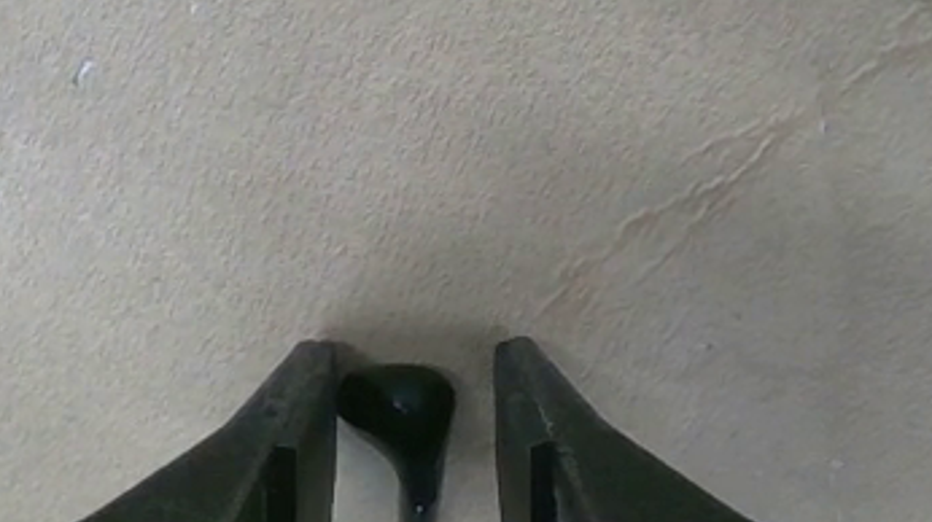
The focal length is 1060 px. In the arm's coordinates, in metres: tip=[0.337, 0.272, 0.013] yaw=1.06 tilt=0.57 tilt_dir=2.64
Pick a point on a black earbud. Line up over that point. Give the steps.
Black earbud: at (391, 402)
Where the gripper would land: (416, 355)
Offset right in the image ≈ -0.003 m
Offset up in the image ≈ -0.006 m
Image right, in the arm's axes = (cos(yaw), sin(yaw)) = (cos(1.06), sin(1.06)) = (0.489, 0.872)
Image up, in the arm's axes = (-sin(yaw), cos(yaw)) = (-0.872, 0.489)
Move = offset right × image right + offset up × image up = -0.003 × (0.489, 0.872) + (-0.006) × (-0.872, 0.489) = (0.004, -0.006) m
Target = tip + move = (0.337, 0.272) + (0.004, -0.006) = (0.341, 0.266) m
Length of the move = √(0.004² + (-0.006)²) = 0.007 m
Lined up before moving (within 0.02 m)? 0.007 < 0.02, so yes
